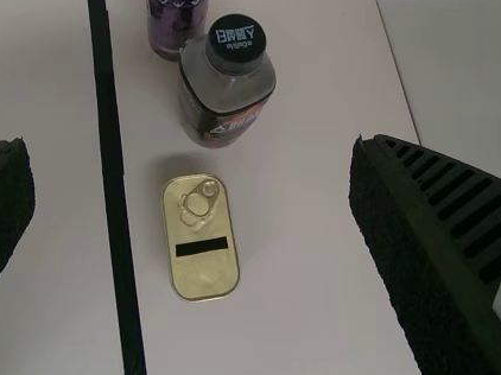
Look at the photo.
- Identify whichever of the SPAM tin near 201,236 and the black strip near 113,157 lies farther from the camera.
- The black strip
